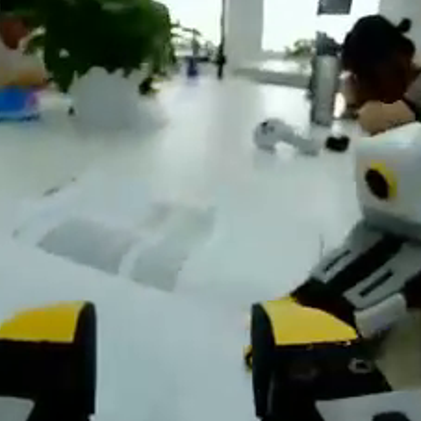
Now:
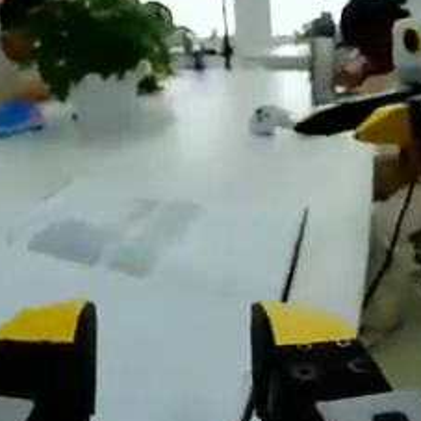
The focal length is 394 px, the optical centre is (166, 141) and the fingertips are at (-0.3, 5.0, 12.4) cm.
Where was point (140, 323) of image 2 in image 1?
[138, 327]
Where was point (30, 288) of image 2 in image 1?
[25, 286]
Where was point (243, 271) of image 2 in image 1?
[244, 282]
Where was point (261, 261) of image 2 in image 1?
[263, 273]
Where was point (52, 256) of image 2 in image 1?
[49, 254]
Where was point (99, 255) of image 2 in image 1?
[102, 257]
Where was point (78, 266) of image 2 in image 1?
[74, 264]
